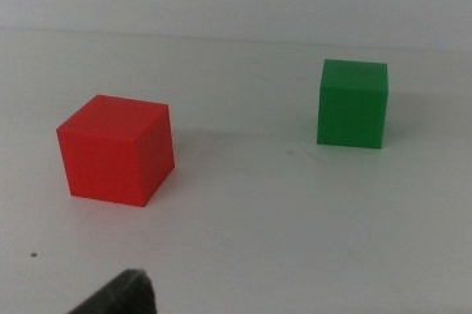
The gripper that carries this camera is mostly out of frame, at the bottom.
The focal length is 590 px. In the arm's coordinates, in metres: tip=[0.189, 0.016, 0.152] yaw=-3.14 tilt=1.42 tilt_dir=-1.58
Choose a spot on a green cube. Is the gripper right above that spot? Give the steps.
Green cube: pixel (352, 103)
Spot straight below the gripper: below the image
Gap right in the image ~ 0.031 m
Gap up in the image ~ 0.312 m
Image right, in the arm's axes = (cos(yaw), sin(yaw)) = (cos(-3.14), sin(-3.14)) = (-1.000, -0.002)
Image up, in the arm's axes = (-sin(yaw), cos(yaw)) = (0.002, -1.000)
Move = gap right * image right + gap up * image up = 0.031 * (-1.000, -0.002) + 0.312 * (0.002, -1.000) = (-0.030, -0.312) m
Target = tip + move = (0.189, 0.016) + (-0.030, -0.312) = (0.159, -0.296) m
Distance to move = sqrt((-0.030)**2 + (-0.312)**2) = 0.313 m
Lined up (within 0.02 m)? 0.313 >= 0.02, so no
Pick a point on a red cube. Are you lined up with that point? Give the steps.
Red cube: pixel (118, 149)
Spot straight below the gripper: below the image
Gap right in the image ~ -0.120 m
Gap up in the image ~ 0.231 m
Image right, in the arm's axes = (cos(yaw), sin(yaw)) = (cos(-3.14), sin(-3.14)) = (-1.000, -0.002)
Image up, in the arm's axes = (-sin(yaw), cos(yaw)) = (0.002, -1.000)
Move = gap right * image right + gap up * image up = -0.120 * (-1.000, -0.002) + 0.231 * (0.002, -1.000) = (0.120, -0.231) m
Target = tip + move = (0.189, 0.016) + (0.120, -0.231) = (0.309, -0.215) m
Distance to move = sqrt(0.120**2 + (-0.231)**2) = 0.260 m
Lined up (within 0.02 m)? 0.260 >= 0.02, so no
